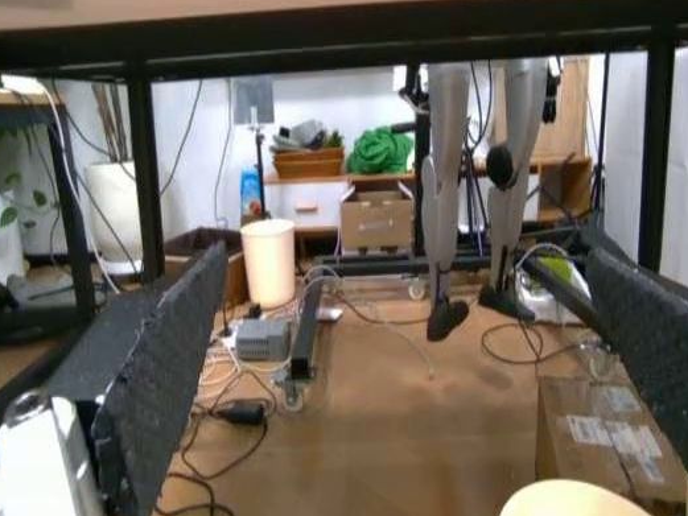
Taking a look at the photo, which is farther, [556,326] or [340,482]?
[556,326]

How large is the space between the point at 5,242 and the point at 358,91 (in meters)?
2.028

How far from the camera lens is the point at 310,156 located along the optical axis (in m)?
2.292

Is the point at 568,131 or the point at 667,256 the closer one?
the point at 667,256

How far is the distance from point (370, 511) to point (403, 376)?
49.2cm

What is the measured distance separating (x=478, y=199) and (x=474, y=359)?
92.2 cm

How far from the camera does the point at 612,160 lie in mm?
2009

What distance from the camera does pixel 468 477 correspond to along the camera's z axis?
1.013 m

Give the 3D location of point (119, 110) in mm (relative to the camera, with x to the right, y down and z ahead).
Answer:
(-1241, -617, 2418)

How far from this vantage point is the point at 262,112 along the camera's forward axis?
2093 millimetres

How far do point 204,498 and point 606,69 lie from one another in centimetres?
217.1

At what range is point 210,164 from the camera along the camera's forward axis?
8.662 feet

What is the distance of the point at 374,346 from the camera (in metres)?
1.602

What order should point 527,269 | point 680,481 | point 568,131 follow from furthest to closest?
point 568,131
point 527,269
point 680,481

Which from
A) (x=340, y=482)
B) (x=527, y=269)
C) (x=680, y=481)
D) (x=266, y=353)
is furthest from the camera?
(x=527, y=269)

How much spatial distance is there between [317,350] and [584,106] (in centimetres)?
174.3

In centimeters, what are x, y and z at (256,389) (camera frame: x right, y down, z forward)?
(-27.6, 31.9, 139.8)

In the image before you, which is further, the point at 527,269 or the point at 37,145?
the point at 37,145

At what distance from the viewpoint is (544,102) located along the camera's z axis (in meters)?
1.166

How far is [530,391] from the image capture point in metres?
1.290

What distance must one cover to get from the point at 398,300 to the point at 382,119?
987mm

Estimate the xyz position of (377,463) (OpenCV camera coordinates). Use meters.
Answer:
(0.087, 0.390, 1.082)

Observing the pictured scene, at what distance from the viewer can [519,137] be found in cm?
113.9
